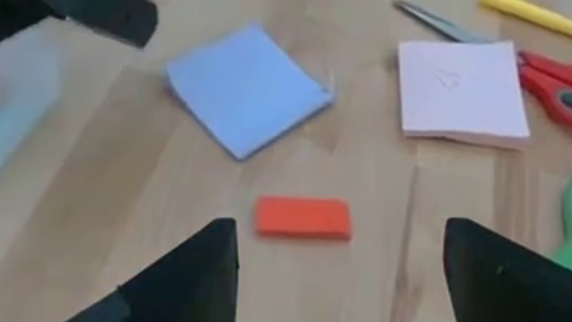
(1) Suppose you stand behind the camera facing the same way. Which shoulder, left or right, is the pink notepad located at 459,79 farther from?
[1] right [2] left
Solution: 2
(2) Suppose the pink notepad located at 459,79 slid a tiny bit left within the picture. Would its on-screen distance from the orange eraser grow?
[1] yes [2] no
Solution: 2
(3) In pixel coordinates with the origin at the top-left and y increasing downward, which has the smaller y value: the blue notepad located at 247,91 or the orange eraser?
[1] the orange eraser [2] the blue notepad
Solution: 2
